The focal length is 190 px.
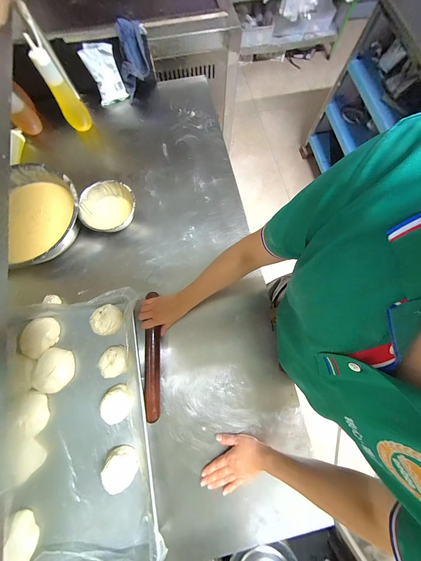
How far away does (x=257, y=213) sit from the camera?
5.083 ft

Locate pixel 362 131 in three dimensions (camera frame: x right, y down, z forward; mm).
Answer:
(1027, -1004, 1254)

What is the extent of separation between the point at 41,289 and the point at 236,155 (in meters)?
1.731

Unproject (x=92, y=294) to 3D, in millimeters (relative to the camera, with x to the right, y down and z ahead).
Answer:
(-353, 42, 554)

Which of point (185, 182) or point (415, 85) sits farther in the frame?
point (415, 85)

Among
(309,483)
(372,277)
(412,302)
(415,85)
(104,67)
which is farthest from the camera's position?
(415,85)

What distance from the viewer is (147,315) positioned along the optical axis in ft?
1.619

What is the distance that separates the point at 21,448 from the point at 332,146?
2298mm

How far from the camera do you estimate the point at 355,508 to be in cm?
28.8

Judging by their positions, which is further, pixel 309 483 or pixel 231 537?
pixel 231 537

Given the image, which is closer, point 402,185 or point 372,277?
point 402,185

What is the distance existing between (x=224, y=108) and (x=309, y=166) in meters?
1.118

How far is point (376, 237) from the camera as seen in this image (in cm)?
16.3

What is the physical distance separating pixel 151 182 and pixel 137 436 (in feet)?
2.480

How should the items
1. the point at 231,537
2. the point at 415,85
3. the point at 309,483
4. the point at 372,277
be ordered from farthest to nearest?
the point at 415,85 > the point at 231,537 > the point at 309,483 > the point at 372,277

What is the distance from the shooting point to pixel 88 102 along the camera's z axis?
71.5cm

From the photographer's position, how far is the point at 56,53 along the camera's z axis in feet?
2.028

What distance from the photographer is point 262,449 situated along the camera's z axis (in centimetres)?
42.6

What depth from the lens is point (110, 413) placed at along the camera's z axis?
1.466ft

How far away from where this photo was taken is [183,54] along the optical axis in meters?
0.767

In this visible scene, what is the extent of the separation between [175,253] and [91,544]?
2.369 ft

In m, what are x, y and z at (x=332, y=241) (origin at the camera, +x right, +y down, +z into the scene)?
(0.134, -0.043, 0.204)

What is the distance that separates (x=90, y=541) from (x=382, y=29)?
2.327m
